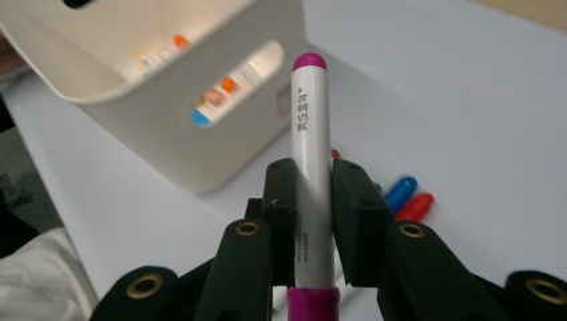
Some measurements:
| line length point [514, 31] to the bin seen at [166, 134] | 36cm |
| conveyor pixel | can't see any conveyor |
